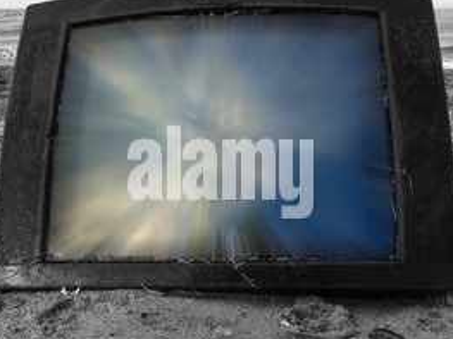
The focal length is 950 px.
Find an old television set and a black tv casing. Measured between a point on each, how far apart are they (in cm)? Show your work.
Old television set: pixel (229, 140), depth ≈ 111.1 cm
Black tv casing: pixel (243, 274), depth ≈ 112.1 cm
Gap in the image plane ≈ 15.9 cm
Depth gap = 112.1 - 111.1 = 1.0 cm
Distance = √(gap in the image plane² + depth gap²) = √(15.9² + 1.0²) = 15.9 cm
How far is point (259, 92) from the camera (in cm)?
111.0
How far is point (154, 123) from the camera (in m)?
1.12
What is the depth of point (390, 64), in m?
1.11
